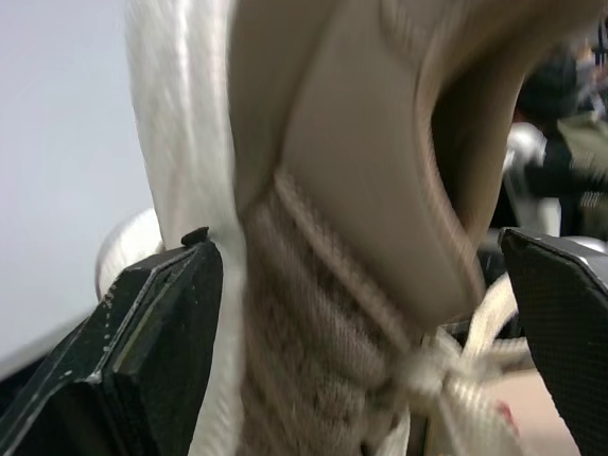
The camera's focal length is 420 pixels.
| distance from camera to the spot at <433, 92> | 7.1 centimetres |
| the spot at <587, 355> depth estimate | 6.8 centimetres |
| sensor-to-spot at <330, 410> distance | 9.5 centimetres |
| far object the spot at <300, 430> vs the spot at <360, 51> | the spot at <300, 430> |
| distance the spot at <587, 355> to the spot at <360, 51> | 6.5 centimetres |
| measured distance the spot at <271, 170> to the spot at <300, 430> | 6.1 centimetres |
